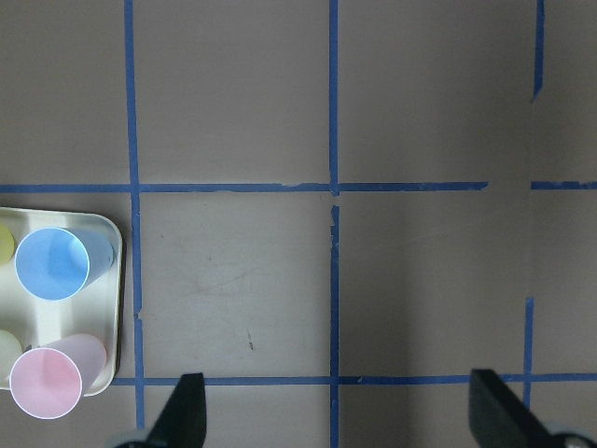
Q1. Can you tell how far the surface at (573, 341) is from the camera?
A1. From where the picture was taken, the surface at (573, 341) is about 53.9cm away.

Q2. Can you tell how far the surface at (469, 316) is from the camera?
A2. From where the picture was taken, the surface at (469, 316) is about 53.5cm away.

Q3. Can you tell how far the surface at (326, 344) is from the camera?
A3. From where the picture was taken, the surface at (326, 344) is about 53.6cm away.

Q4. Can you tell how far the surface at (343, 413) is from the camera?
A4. From where the picture was taken, the surface at (343, 413) is about 54.3cm away.

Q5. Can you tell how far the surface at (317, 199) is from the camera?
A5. From where the picture was taken, the surface at (317, 199) is about 52.1cm away.

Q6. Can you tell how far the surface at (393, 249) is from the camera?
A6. From where the picture was taken, the surface at (393, 249) is about 52.7cm away.

